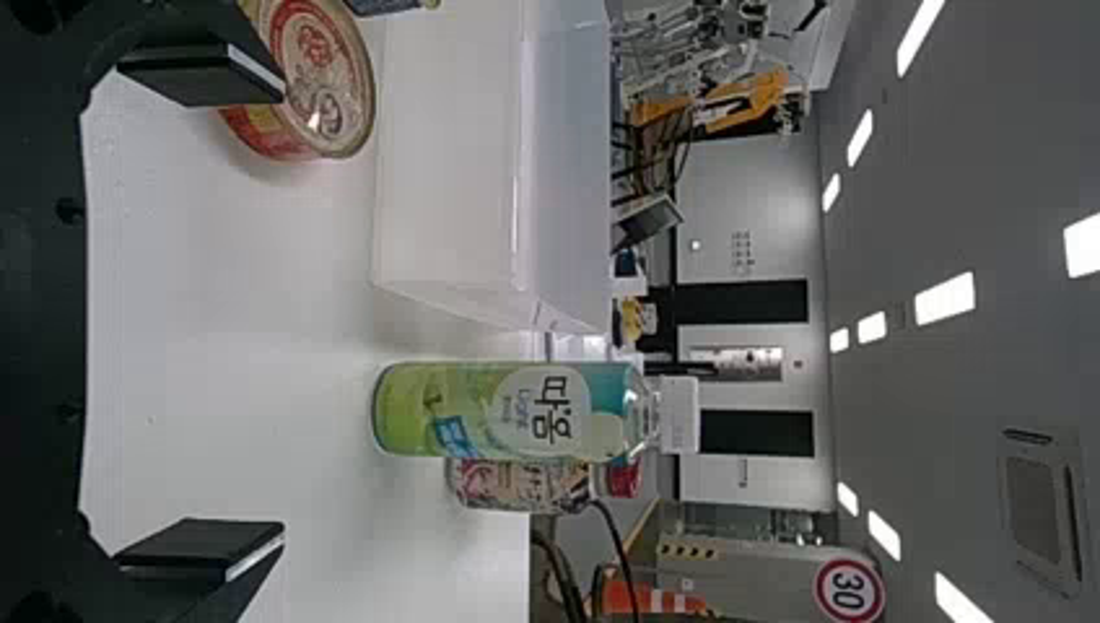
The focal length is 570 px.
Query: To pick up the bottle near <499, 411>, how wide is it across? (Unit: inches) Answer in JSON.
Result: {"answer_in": 1.9}
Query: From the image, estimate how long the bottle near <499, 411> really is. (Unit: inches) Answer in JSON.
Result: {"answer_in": 6.0}
